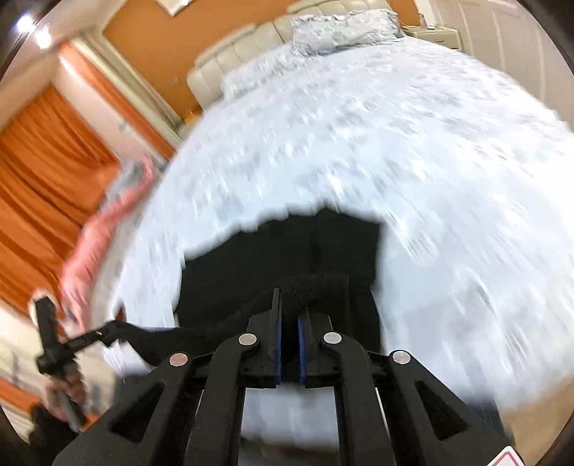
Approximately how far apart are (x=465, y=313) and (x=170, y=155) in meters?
2.34

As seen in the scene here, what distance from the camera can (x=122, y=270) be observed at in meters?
0.76

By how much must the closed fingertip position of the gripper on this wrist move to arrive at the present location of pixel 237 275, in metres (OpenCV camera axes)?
(-0.092, 0.028, 0.265)

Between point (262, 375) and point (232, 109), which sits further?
point (232, 109)

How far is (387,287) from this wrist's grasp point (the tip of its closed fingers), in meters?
0.19

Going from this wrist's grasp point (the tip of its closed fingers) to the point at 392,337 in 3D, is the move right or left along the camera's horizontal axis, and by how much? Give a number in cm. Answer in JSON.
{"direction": "right", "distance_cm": 12.6}

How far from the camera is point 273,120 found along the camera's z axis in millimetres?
725

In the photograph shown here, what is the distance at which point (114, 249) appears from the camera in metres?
1.39

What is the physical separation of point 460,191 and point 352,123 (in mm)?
334

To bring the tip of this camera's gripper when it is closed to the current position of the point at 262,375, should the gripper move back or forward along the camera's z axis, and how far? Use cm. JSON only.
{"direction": "back", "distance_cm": 6.5}

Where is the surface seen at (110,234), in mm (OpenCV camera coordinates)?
(-1428, -46, 1372)

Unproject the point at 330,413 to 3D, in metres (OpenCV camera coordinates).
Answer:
(0.053, 0.214, 0.210)

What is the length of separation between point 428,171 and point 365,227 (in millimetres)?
160

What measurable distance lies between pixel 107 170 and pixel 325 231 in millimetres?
2380

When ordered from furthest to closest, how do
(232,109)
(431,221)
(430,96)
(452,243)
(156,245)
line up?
1. (232,109)
2. (156,245)
3. (430,96)
4. (431,221)
5. (452,243)

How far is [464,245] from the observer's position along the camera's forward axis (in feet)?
0.77

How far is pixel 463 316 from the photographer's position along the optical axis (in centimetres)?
19.3

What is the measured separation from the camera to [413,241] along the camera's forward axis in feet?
0.91

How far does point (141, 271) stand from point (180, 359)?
73.8 cm

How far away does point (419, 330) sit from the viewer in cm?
21.7

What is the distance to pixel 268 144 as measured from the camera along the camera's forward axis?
63.0cm

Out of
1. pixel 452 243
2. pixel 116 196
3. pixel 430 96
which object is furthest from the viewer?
pixel 116 196

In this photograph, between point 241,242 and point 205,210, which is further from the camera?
point 205,210

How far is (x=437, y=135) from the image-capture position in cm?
34.1

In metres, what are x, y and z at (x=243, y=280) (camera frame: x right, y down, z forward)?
(-0.078, 0.070, 0.382)

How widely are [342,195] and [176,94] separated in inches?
92.66

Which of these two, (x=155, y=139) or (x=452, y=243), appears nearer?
(x=452, y=243)
